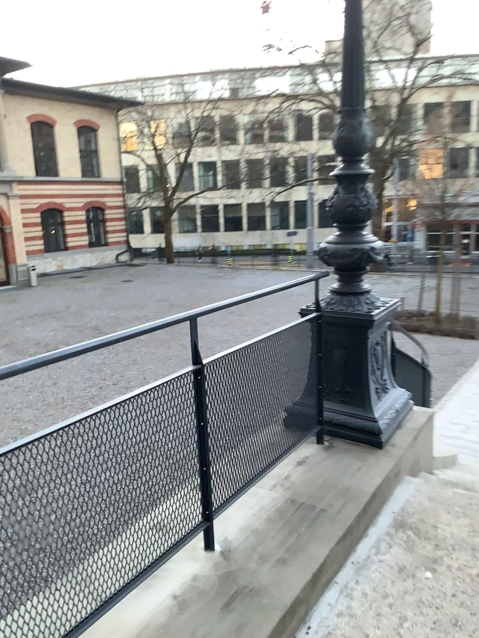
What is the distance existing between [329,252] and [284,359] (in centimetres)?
76

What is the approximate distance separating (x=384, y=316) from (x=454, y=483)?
1.06 m

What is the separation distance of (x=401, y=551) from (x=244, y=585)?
2.64ft

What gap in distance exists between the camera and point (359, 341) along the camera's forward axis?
310 cm

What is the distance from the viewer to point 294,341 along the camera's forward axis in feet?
9.00

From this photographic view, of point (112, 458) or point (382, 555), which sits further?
point (382, 555)

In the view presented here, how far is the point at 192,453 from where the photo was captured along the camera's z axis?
2084 millimetres

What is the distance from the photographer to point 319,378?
3.03 metres

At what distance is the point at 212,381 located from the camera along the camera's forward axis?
7.09 feet

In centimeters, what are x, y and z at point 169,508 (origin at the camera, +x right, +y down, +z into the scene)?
(-26, 75, 201)

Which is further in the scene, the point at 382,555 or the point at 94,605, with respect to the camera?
the point at 382,555

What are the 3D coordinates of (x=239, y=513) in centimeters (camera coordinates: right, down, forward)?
(0, 93, 242)

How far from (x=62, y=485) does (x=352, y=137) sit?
2.36 meters

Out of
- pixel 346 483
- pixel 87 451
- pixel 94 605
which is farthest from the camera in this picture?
pixel 346 483

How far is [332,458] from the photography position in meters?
2.90

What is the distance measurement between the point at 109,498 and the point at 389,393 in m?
2.15

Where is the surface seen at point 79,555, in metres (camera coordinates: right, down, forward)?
(-0.49, 0.76, 1.63)

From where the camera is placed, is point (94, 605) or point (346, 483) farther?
point (346, 483)

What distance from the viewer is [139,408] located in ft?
5.94

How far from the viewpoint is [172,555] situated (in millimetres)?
2129

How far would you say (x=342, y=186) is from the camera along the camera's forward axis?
298 cm

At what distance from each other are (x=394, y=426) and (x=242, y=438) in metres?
1.22

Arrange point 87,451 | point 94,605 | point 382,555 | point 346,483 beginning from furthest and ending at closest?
point 346,483, point 382,555, point 94,605, point 87,451
